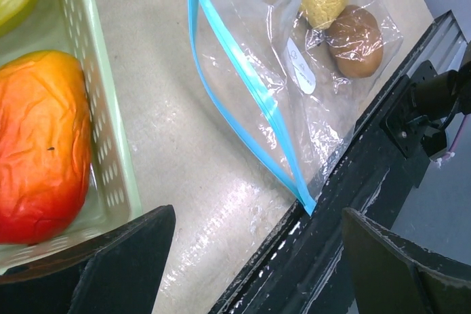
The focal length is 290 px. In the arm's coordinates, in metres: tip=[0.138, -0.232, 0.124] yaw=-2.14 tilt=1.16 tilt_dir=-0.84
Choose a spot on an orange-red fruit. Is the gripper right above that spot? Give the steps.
Orange-red fruit: pixel (34, 115)
Where the gripper would land: (188, 221)
Offset right in the image: about -0.104 m
Offset up in the image: about 0.051 m
Image right, in the arm's axes = (cos(yaw), sin(yaw)) = (cos(-2.14), sin(-2.14)) = (-0.539, -0.842)
Image up, in the arm's axes = (-sin(yaw), cos(yaw)) = (0.842, -0.539)
Move = offset right * image right + offset up * image up = -0.104 * (-0.539, -0.842) + 0.051 * (0.842, -0.539) = (0.099, 0.060) m
New position = tip + move = (0.138, -0.232) + (0.099, 0.060) = (0.237, -0.172) m
Length of the move = sqrt(0.099^2 + 0.060^2) = 0.116 m
Lined up (within 0.02 m)? 0.116 >= 0.02, so no
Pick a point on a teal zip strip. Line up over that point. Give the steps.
Teal zip strip: pixel (258, 91)
Where the gripper would land: (188, 221)
Offset right in the image: about 0.028 m
Offset up in the image: about 0.097 m
Image right, in the arm's axes = (cos(yaw), sin(yaw)) = (cos(-2.14), sin(-2.14)) = (-0.539, -0.842)
Image up, in the arm's axes = (-sin(yaw), cos(yaw)) = (0.842, -0.539)
Move = offset right * image right + offset up * image up = 0.028 * (-0.539, -0.842) + 0.097 * (0.842, -0.539) = (0.067, -0.076) m
New position = tip + move = (0.138, -0.232) + (0.067, -0.076) = (0.205, -0.308) m
Length of the move = sqrt(0.067^2 + (-0.076)^2) = 0.101 m
Lined up before moving (within 0.02 m)? 0.101 >= 0.02, so no
